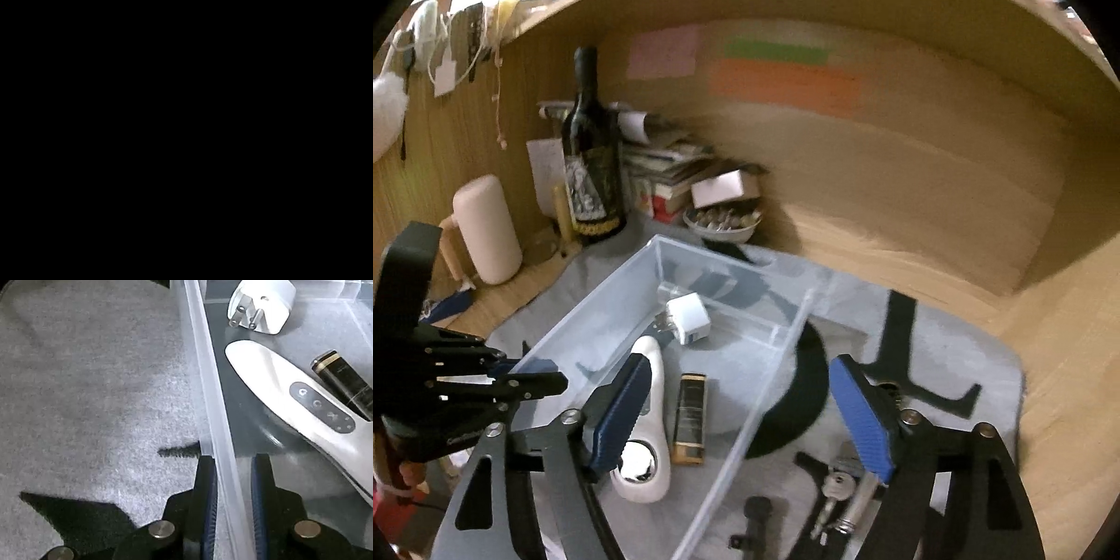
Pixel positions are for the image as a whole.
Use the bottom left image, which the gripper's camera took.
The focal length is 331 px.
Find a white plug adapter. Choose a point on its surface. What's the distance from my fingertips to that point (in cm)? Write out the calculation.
Where the fingertips would meet: pixel (234, 467), depth ≈ 13.1 cm
White plug adapter: pixel (263, 297), depth ≈ 20.0 cm
Ahead = object depth − fingertip depth = 20.0 − 13.1 = 6.9 cm
Right of the fingertips ≈ 1.8 cm
Down from the fingertips ≈ -8.6 cm
Straight-line distance = √(ahead² + right² + down²) = √(6.9² + 1.8² + (-8.6)²) = 11.2 cm
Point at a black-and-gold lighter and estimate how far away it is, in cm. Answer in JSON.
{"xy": [354, 384], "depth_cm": 19.5}
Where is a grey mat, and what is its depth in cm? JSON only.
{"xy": [74, 384], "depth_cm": 18.1}
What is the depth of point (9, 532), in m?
0.12
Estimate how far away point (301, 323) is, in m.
0.24
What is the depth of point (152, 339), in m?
0.21
